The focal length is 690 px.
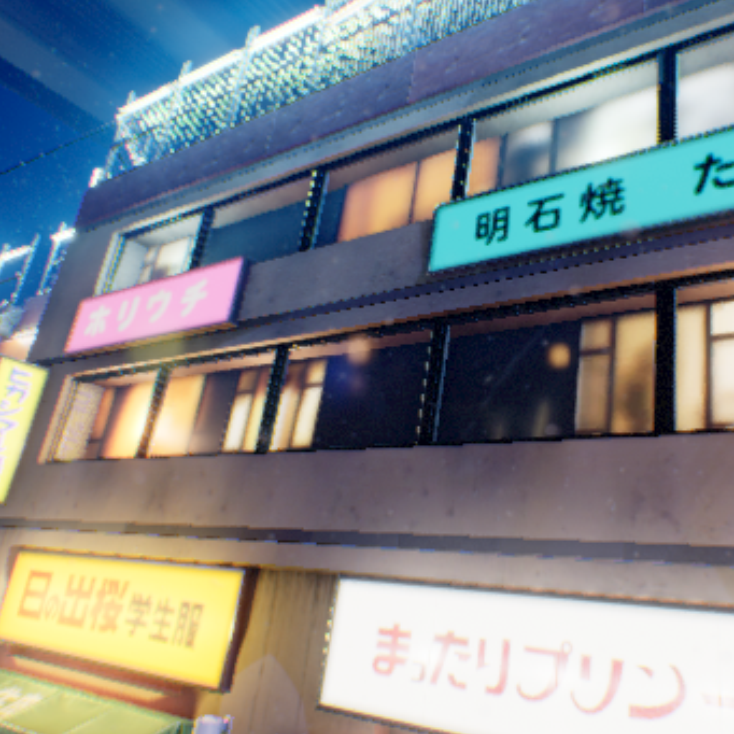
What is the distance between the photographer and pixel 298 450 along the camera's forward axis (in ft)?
29.7

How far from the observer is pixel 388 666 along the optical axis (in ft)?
23.2

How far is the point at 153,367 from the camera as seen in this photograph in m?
12.0

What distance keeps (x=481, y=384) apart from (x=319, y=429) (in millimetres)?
2614

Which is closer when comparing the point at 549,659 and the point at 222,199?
the point at 549,659

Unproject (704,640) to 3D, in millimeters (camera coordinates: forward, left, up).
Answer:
(5191, -2705, -2185)

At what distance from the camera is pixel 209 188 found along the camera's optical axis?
12734 mm

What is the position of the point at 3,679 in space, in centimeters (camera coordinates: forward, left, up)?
(1130, 526, -462)

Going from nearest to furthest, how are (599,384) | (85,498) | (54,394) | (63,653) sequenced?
(599,384)
(63,653)
(85,498)
(54,394)

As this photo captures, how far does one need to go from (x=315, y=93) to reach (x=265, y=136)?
1.16m

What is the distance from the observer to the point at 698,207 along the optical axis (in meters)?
6.25

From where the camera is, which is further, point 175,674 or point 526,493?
point 175,674

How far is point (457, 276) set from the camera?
8.12m

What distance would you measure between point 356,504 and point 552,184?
427 centimetres

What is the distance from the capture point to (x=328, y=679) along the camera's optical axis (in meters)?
7.53

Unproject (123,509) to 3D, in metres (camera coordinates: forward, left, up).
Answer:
(10.91, 3.48, -2.08)

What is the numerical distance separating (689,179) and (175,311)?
8.19m

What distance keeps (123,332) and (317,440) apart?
4.70 m

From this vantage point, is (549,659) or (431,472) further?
(431,472)

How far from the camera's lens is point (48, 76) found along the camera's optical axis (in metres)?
31.2

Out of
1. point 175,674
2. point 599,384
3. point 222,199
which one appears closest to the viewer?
point 599,384

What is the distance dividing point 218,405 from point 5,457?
456cm

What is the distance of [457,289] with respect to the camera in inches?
317
